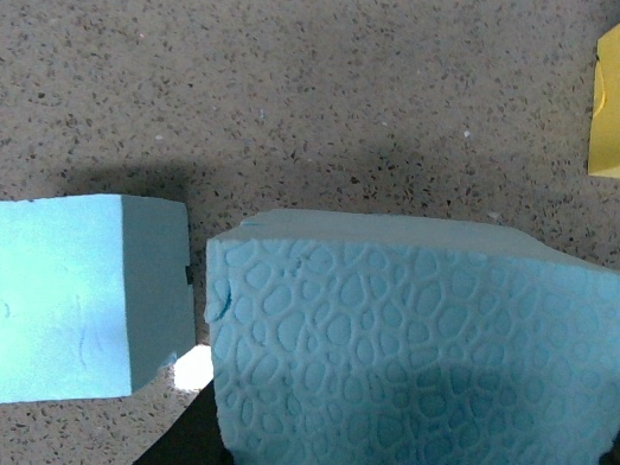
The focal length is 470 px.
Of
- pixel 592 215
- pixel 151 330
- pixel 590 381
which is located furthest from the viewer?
pixel 592 215

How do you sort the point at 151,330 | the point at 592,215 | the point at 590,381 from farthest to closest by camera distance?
1. the point at 592,215
2. the point at 151,330
3. the point at 590,381

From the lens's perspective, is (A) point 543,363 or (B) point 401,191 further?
(B) point 401,191

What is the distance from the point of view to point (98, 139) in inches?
7.89

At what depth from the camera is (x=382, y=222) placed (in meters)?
0.084

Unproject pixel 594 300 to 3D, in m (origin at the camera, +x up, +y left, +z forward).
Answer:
(-0.009, -0.037, 0.060)

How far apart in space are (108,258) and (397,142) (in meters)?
0.116

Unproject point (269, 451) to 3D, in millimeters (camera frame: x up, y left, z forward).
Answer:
(-30, 5, 66)

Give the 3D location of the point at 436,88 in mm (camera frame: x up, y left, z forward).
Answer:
(59, -52, 189)

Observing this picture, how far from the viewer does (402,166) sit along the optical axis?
190mm

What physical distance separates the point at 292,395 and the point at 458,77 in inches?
6.41

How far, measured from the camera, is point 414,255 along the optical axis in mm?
61

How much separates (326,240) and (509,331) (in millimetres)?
27

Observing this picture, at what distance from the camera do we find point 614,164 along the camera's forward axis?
0.542 feet

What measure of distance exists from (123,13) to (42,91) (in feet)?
0.156

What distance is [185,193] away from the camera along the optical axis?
0.648 feet

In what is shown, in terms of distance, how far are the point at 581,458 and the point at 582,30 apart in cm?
18.3

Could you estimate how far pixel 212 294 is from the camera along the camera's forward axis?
6.5cm

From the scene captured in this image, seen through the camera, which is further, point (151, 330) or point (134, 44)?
point (134, 44)

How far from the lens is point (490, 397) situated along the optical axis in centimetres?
6.2

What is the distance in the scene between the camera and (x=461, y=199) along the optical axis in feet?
0.619

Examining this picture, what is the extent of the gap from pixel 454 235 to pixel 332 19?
0.483ft

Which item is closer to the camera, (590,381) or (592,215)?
(590,381)
